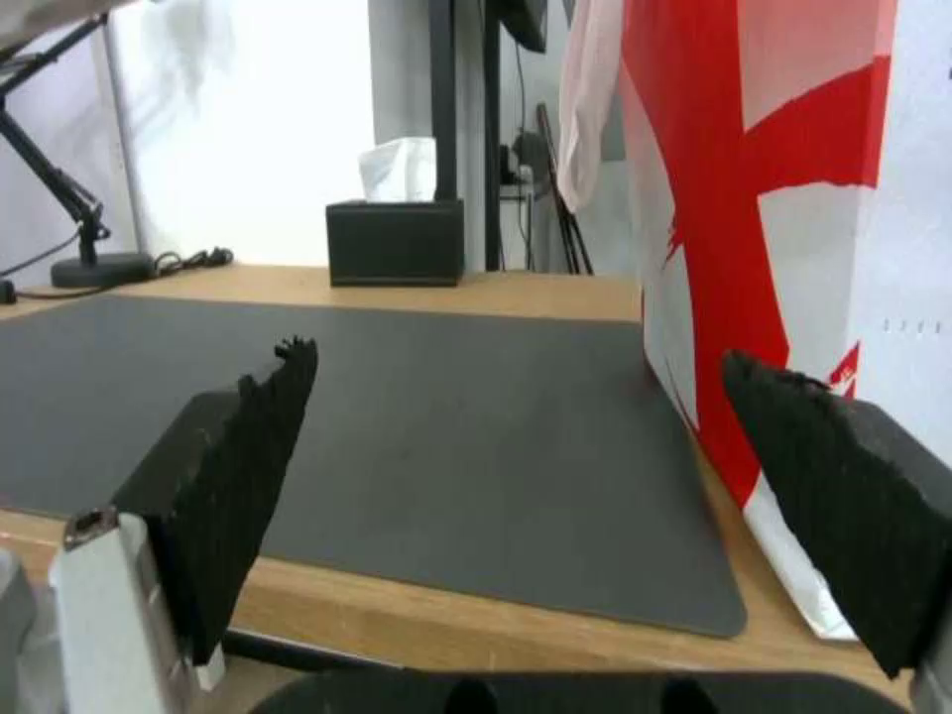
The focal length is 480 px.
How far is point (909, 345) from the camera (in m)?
0.167
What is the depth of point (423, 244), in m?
0.730
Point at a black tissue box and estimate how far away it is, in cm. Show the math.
Pixel: (382, 244)
Edges: (329, 244), (463, 242)
Apparent span = sqrt((463 - 329)^2 + (244 - 242)^2) = 134 px
Physical span ≈ 21.0 cm
Distance from the camera = focal length * physical span / apparent span = 480 * 21.0 / 134 = 75.2 cm
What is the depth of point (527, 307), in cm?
63.9
